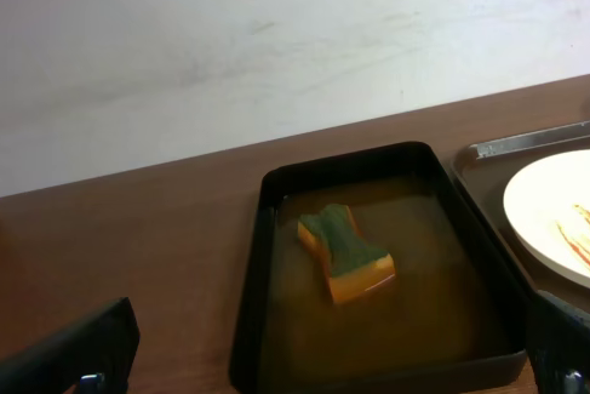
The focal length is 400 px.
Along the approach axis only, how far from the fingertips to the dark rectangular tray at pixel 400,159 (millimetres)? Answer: 339 millimetres
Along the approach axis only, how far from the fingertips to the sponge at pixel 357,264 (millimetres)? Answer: 181 millimetres
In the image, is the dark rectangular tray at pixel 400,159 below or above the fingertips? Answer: Above
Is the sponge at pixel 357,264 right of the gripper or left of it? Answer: Right
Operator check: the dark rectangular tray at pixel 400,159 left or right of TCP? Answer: Right
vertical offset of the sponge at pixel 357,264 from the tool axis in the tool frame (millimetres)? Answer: Down: 130 millimetres
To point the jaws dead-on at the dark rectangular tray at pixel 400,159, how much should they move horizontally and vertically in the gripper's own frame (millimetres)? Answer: Right: 75 millimetres, down: 107 millimetres
